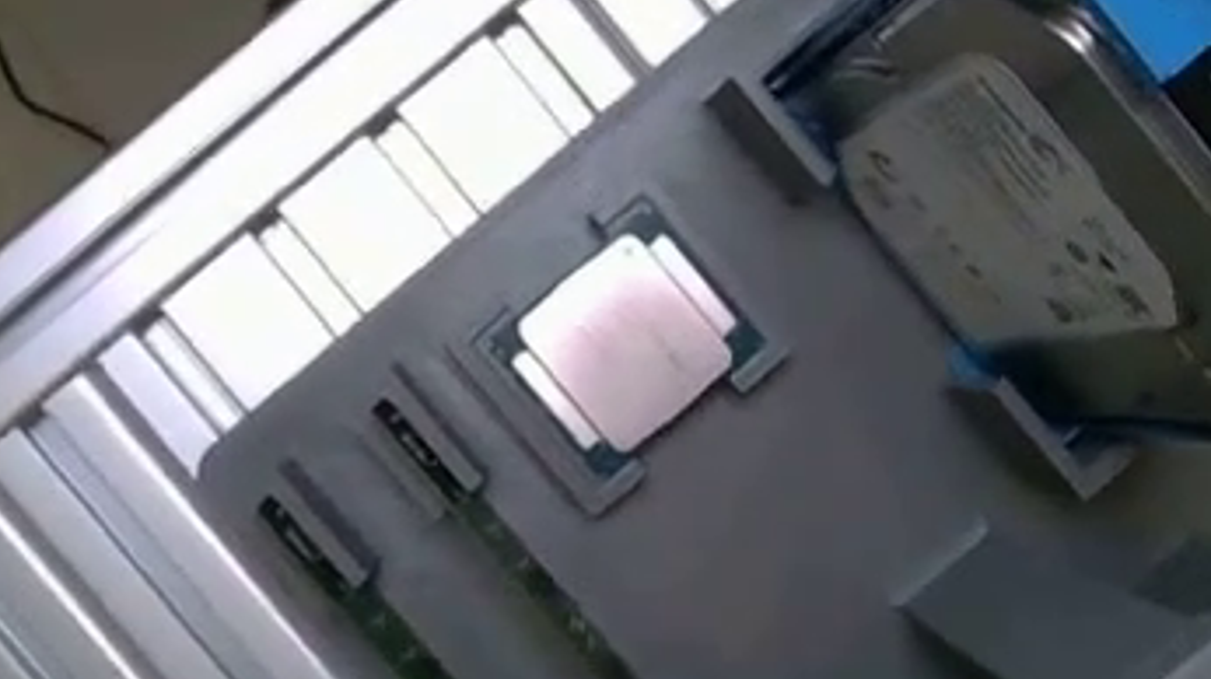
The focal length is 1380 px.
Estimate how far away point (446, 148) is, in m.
0.355
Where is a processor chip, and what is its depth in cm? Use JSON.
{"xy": [624, 344], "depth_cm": 33.5}
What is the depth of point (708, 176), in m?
0.347
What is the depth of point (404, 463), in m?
0.326
